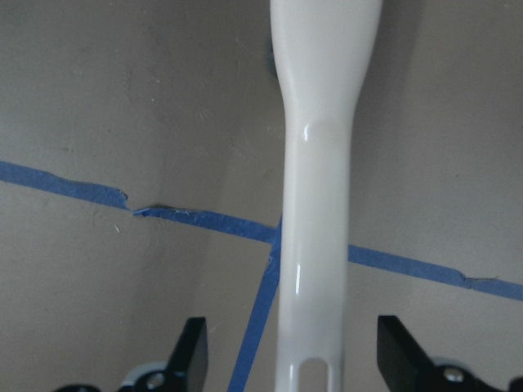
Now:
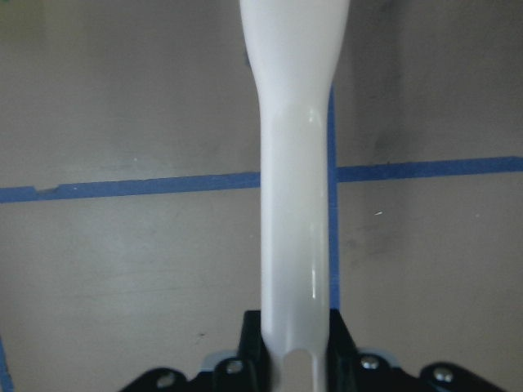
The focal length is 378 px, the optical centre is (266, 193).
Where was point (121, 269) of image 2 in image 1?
out of view
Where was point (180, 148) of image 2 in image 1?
out of view
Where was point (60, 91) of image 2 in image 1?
out of view
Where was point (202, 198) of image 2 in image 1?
out of view
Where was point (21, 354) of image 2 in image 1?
out of view
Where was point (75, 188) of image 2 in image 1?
out of view
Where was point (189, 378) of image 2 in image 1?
on the gripper
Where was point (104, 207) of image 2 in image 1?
out of view
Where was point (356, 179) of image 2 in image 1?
out of view
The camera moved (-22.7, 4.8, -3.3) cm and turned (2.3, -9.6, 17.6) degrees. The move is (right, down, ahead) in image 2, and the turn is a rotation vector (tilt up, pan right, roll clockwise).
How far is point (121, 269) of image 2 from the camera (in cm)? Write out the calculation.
Same point in image 1: out of view, so can't triangulate
Depth by eye ≈ 25.8 cm
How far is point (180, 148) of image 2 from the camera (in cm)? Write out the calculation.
Same point in image 1: out of view, so can't triangulate
Depth by eye ≈ 23.7 cm
